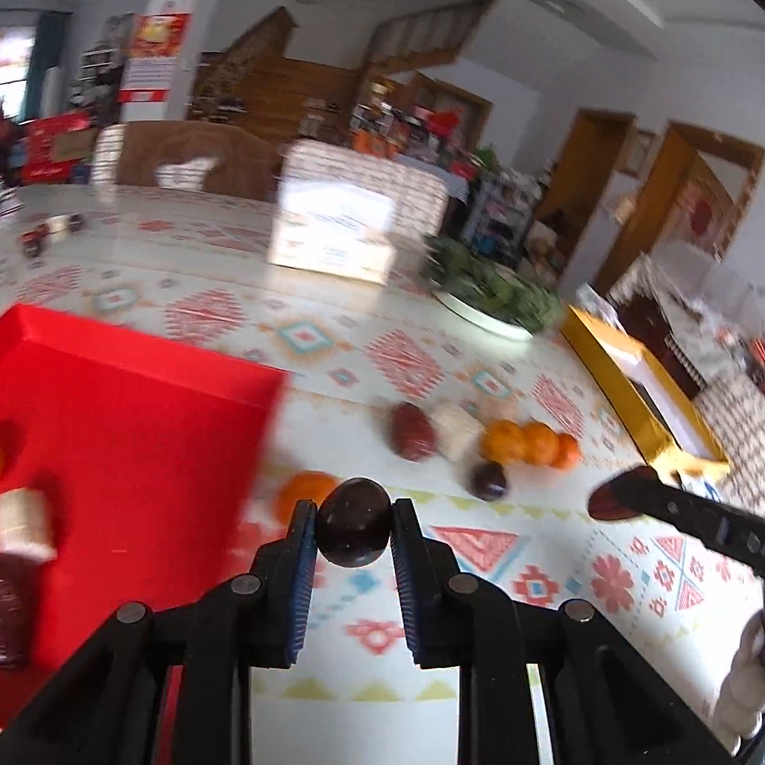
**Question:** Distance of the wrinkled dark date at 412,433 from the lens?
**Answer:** 24.2 centimetres

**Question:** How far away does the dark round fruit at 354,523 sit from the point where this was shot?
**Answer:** 10.9 centimetres

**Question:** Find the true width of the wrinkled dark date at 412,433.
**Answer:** 2.9 centimetres

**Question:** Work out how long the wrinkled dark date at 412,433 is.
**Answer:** 4.1 centimetres

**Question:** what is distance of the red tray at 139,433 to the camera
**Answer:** 20.3 centimetres

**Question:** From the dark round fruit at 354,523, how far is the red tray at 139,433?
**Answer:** 16.0 centimetres

